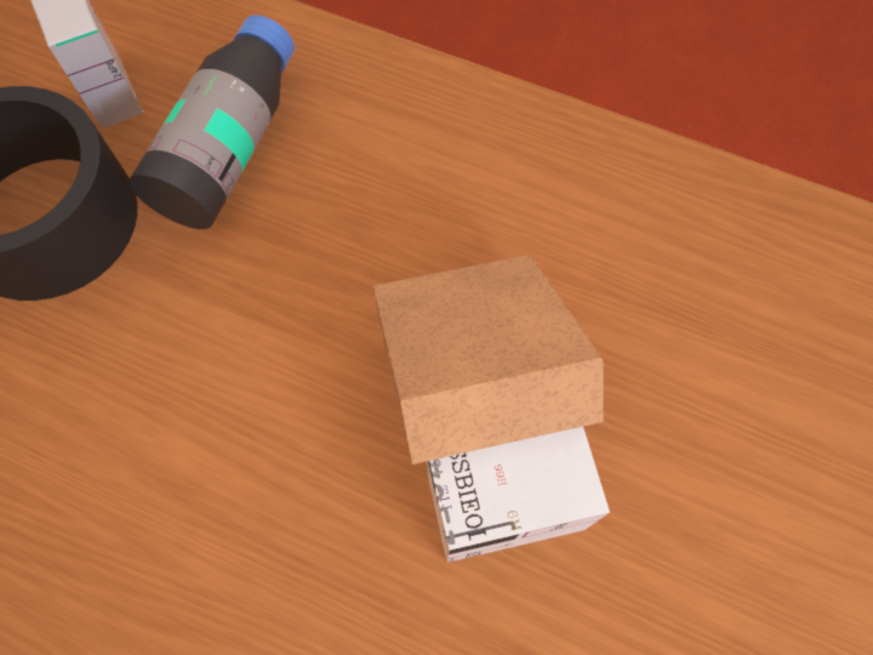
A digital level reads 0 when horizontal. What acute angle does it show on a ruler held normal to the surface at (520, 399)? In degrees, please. 36 degrees
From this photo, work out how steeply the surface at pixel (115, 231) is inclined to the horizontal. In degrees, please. 90 degrees
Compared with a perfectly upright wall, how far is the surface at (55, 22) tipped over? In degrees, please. 90 degrees
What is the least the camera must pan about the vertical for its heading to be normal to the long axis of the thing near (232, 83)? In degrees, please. 70 degrees
